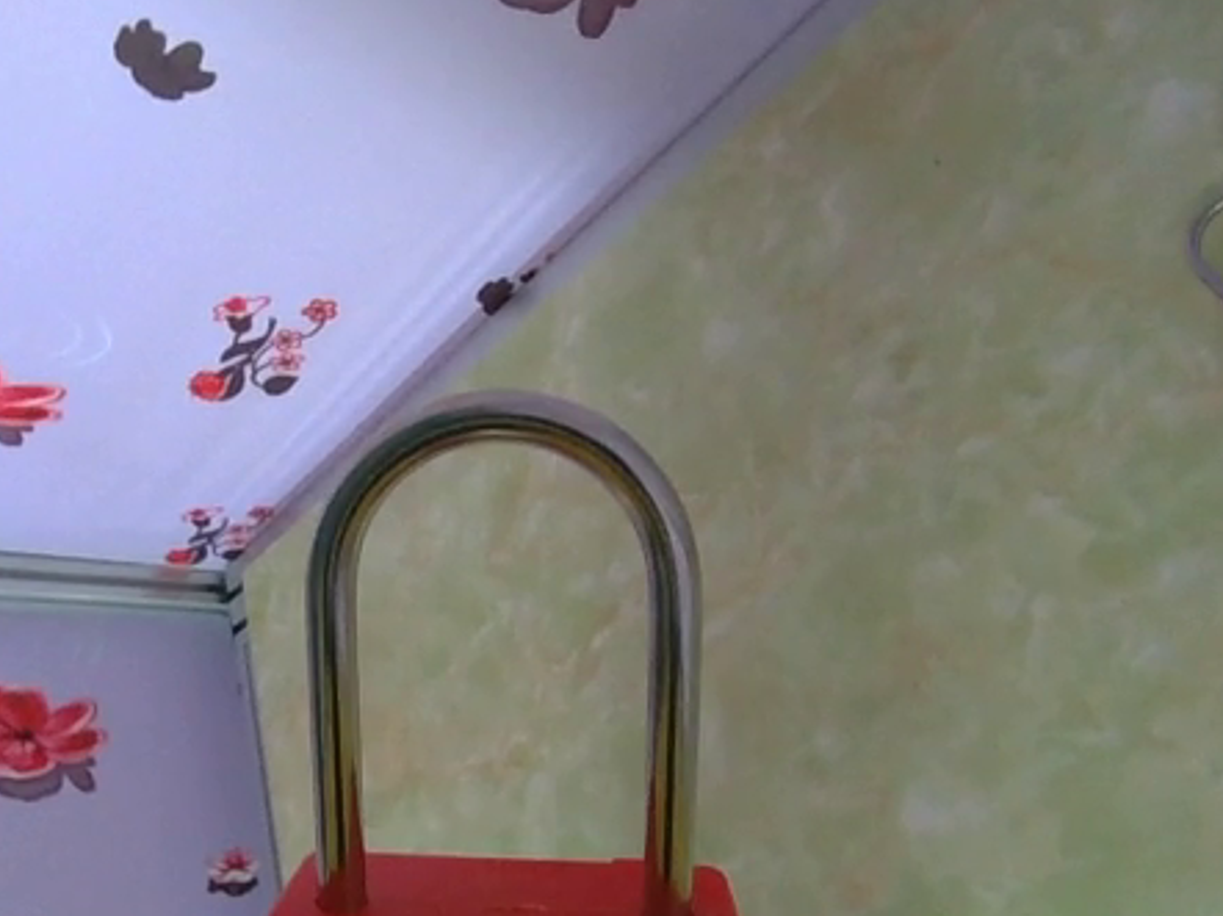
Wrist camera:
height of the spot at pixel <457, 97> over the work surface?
Around 9.8 centimeters
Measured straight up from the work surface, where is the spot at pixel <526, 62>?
Around 8.2 centimeters
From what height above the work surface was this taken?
Around 37.8 centimeters
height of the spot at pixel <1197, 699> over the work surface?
Around 0.0 centimeters
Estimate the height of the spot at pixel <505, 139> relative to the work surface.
Around 6.2 centimeters
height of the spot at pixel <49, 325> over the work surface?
Around 20.8 centimeters
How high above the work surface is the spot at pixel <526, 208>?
Around 2.2 centimeters
